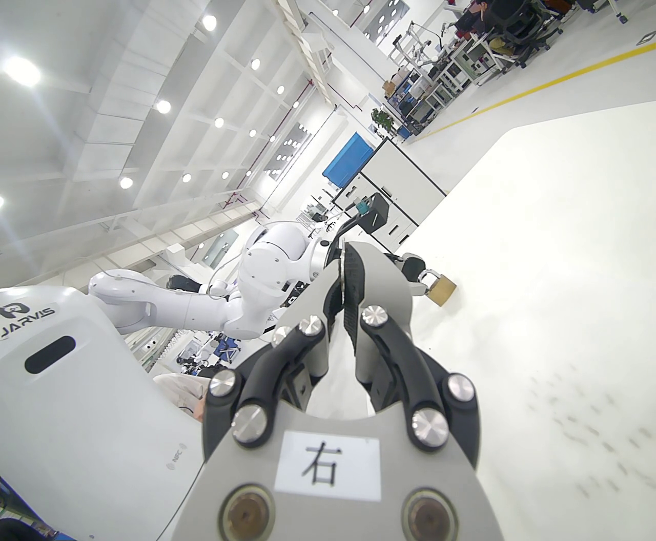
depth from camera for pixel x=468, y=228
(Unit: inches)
Roughly 18.3 inches from the viewpoint.
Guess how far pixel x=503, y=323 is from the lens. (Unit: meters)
Looks like 0.272 meters.
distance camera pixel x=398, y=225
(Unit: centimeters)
It's about 237.7 centimeters away.
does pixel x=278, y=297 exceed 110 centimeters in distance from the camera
No
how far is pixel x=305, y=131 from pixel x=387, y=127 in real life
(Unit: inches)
approx 79.7 inches
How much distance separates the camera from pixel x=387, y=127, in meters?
Depth: 5.909 meters.
